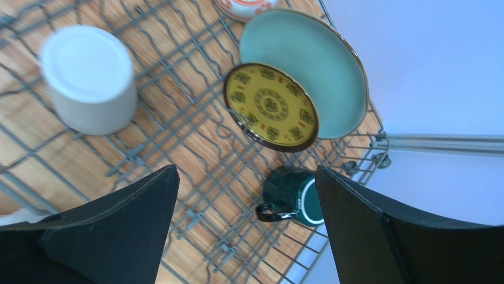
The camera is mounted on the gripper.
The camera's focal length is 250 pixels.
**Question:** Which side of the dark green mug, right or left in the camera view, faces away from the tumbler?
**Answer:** right

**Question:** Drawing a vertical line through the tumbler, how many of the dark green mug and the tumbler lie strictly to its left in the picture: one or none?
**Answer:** none

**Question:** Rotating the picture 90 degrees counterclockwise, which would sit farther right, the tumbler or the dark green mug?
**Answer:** the dark green mug

